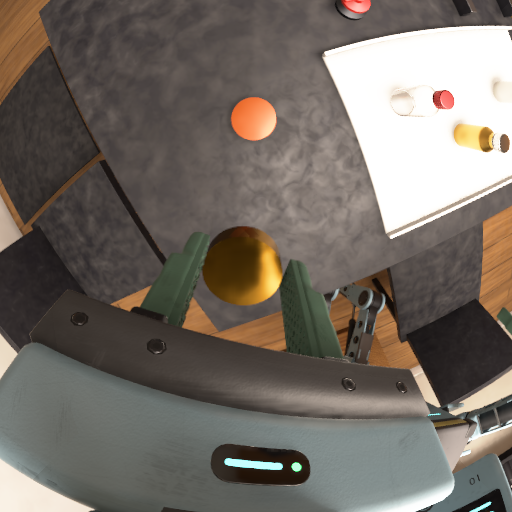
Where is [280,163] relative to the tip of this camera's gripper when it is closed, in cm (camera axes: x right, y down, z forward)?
(5.0, -17.2, 30.4)

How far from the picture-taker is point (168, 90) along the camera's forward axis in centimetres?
39.1

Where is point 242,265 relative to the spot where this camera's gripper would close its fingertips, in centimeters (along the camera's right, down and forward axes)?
(-0.2, 0.2, 0.0)

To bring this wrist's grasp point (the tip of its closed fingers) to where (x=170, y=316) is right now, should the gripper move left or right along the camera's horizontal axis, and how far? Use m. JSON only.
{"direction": "left", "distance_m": 0.023}

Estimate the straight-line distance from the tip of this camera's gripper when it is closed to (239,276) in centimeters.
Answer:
1.1

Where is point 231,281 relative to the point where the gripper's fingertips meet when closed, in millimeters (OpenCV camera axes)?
(-9, 12, 5)

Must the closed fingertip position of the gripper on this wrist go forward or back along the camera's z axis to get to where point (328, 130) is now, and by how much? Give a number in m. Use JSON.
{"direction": "forward", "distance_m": 0.273}

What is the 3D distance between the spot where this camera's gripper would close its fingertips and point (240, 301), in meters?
0.029

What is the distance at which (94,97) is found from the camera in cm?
38.5

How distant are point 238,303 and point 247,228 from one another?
0.159ft

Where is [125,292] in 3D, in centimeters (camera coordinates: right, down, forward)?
(-51.8, 14.5, 94.9)

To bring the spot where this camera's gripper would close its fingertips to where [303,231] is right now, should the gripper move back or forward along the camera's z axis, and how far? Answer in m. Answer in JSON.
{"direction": "forward", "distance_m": 0.366}

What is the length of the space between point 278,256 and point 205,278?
0.046 meters

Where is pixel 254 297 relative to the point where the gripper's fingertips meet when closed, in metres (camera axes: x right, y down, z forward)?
(0.005, 0.023, 0.011)

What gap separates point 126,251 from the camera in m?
0.864

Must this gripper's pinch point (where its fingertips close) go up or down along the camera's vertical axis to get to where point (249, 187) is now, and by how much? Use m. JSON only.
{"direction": "up", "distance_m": 0.131}

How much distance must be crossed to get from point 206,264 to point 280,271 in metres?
0.044

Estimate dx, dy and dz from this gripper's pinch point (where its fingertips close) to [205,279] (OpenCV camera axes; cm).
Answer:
(-2.5, 1.1, 0.5)

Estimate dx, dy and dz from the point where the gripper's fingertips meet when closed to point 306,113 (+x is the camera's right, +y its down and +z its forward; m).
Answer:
(0.095, -0.255, 0.260)

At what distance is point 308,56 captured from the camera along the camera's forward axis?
0.362m
